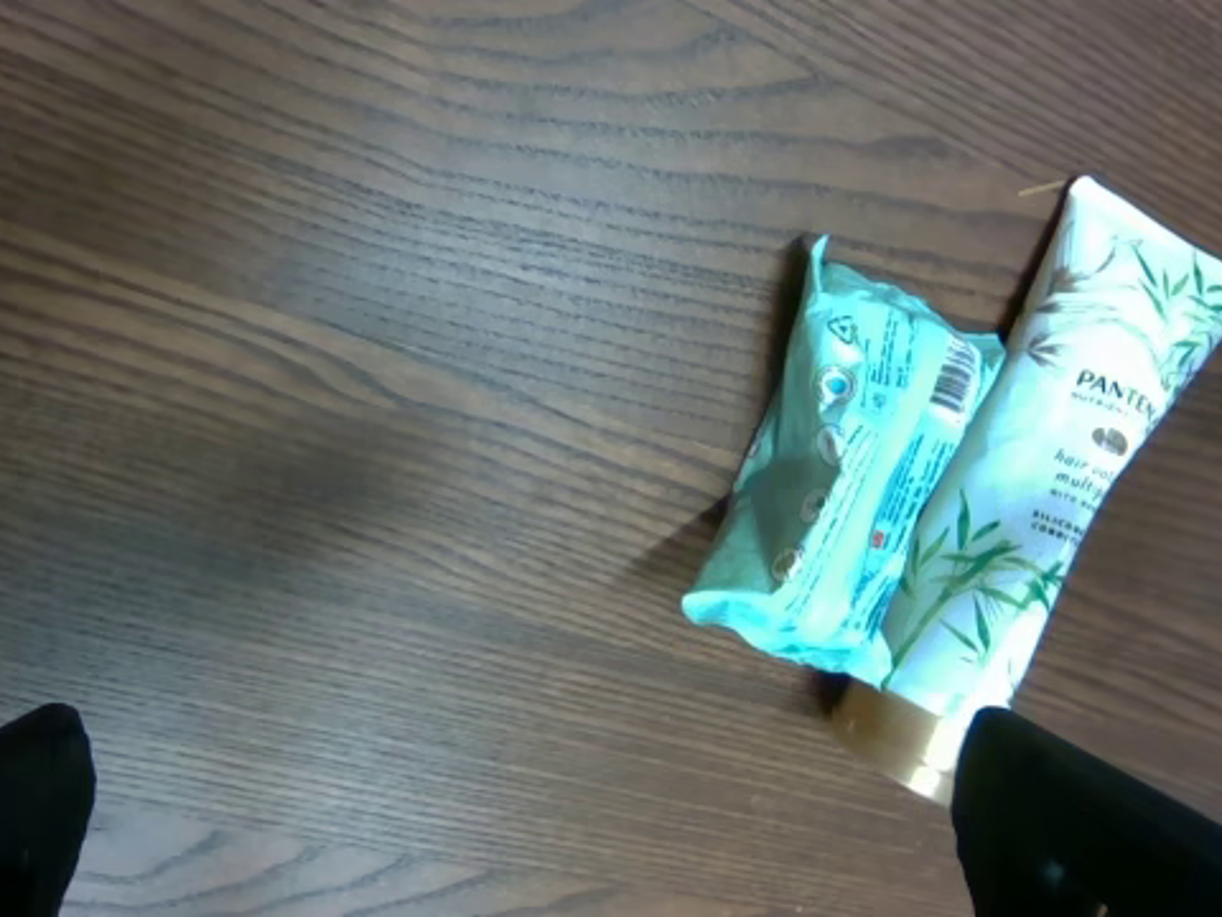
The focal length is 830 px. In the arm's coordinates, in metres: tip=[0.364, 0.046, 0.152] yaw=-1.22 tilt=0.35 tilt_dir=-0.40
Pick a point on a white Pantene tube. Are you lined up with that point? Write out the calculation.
White Pantene tube: pixel (1136, 301)
Spot straight below the gripper: (378, 468)
Offset right in the picture ~ 0.252 m
Offset up in the picture ~ 0.052 m
Picture right, in the arm's axes = (cos(yaw), sin(yaw)) = (cos(-1.22), sin(-1.22)) = (0.344, -0.939)
Picture up, in the arm's axes = (-sin(yaw), cos(yaw)) = (0.939, 0.344)
Move = offset right * picture right + offset up * picture up = 0.252 * (0.344, -0.939) + 0.052 * (0.939, 0.344) = (0.136, -0.219) m
New position = tip + move = (0.364, 0.046) + (0.136, -0.219) = (0.500, -0.173) m
Distance to move = sqrt(0.136**2 + (-0.219)**2) = 0.258 m
Lined up (within 0.02 m)? 0.258 >= 0.02, so no
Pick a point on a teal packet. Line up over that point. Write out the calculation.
Teal packet: pixel (889, 378)
Spot straight below the gripper: (378, 468)
Offset right in the picture ~ 0.149 m
Offset up in the picture ~ 0.029 m
Picture right, in the arm's axes = (cos(yaw), sin(yaw)) = (cos(-1.22), sin(-1.22)) = (0.344, -0.939)
Picture up, in the arm's axes = (-sin(yaw), cos(yaw)) = (0.939, 0.344)
Move = offset right * picture right + offset up * picture up = 0.149 * (0.344, -0.939) + 0.029 * (0.939, 0.344) = (0.078, -0.130) m
New position = tip + move = (0.364, 0.046) + (0.078, -0.130) = (0.442, -0.084) m
Distance to move = sqrt(0.078**2 + (-0.130)**2) = 0.152 m
Lined up to begin with (within 0.02 m)? 0.152 >= 0.02, so no
